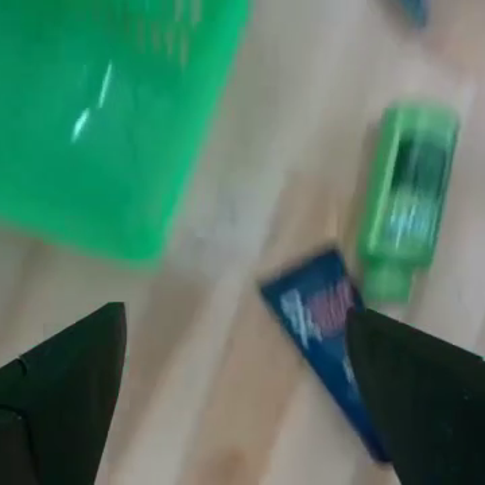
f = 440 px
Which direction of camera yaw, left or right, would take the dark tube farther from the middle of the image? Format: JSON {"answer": "left"}
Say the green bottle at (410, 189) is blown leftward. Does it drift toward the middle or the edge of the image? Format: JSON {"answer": "the middle"}
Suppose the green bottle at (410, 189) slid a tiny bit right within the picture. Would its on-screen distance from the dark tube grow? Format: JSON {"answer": "yes"}
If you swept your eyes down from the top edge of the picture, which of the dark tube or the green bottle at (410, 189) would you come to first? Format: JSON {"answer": "the green bottle"}
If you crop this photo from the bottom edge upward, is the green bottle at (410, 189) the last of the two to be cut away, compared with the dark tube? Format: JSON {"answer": "yes"}
